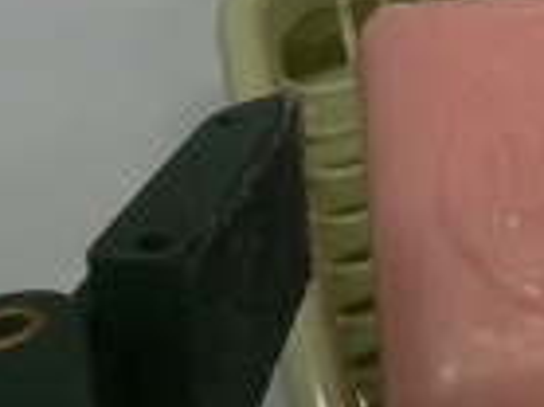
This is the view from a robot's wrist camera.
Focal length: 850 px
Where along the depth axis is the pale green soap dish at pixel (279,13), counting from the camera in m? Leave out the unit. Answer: 0.170
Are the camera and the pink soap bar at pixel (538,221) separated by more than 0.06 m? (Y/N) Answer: Y
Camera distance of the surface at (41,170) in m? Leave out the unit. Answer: 0.194
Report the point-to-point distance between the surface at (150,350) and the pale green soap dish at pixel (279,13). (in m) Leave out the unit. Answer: 0.108
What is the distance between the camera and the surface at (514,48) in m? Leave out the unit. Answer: 0.135
